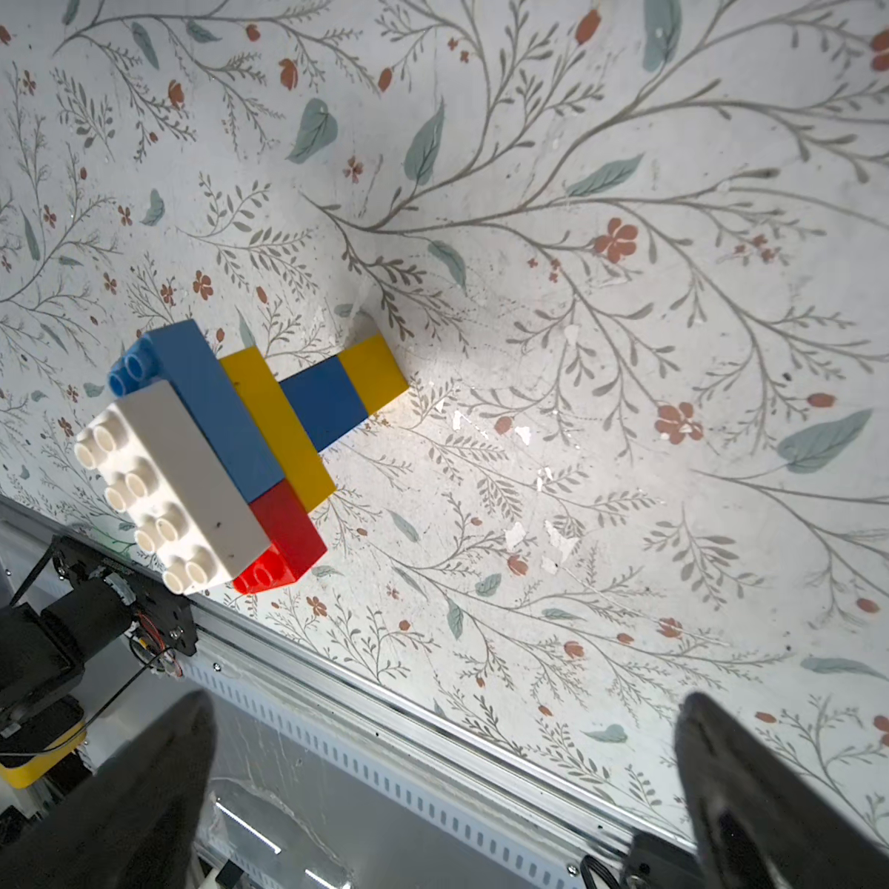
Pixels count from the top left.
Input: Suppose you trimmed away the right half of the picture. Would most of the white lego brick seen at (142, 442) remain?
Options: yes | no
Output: yes
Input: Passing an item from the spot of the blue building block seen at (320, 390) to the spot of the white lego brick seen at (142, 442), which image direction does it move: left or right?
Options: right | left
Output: left
